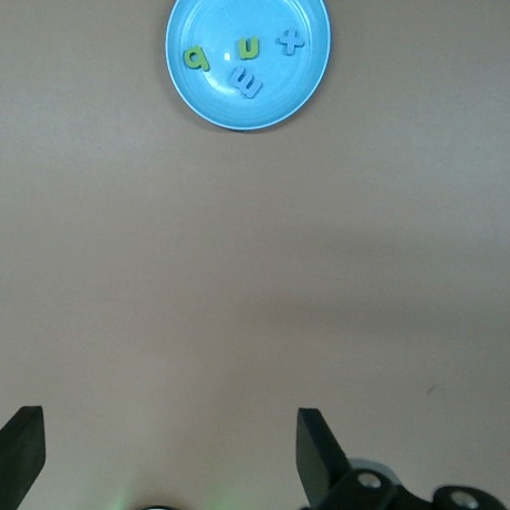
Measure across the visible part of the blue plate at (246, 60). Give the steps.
Real span ≈ 19.5 cm
Edges: (167, 65), (326, 65)
Span in pixels = 326 − 167 = 159 px
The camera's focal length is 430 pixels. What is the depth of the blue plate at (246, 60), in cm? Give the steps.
Distance from the camera = focal length × real span / span in pixels = 430 × 19.5 / 159 = 52.7 cm
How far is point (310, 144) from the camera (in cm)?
56.0
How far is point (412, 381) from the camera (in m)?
0.62
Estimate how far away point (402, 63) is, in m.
0.53
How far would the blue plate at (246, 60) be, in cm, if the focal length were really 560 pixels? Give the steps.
Distance from the camera = focal length × real span / span in pixels = 560 × 19.5 / 159 = 68.7 cm
